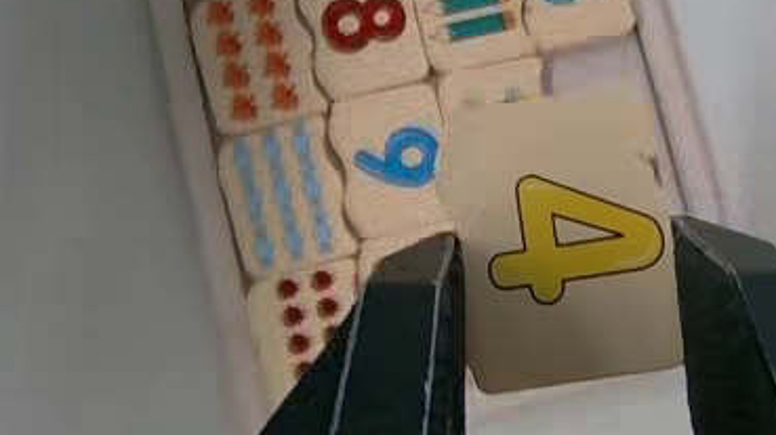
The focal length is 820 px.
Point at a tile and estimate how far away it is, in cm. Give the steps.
Position in the image: (356, 9)
Edge pixels: (314, 37), (414, 12)
Size in the image = √((414 − 314)² + (37 − 12)²) = 103 px
True size ≈ 2.6 cm
Depth = focal length × true size ÷ size in the image = 820 × 2.6 ÷ 103 = 20.7 cm
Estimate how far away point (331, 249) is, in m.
0.197
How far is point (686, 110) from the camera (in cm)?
21.0
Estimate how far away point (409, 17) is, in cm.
20.7
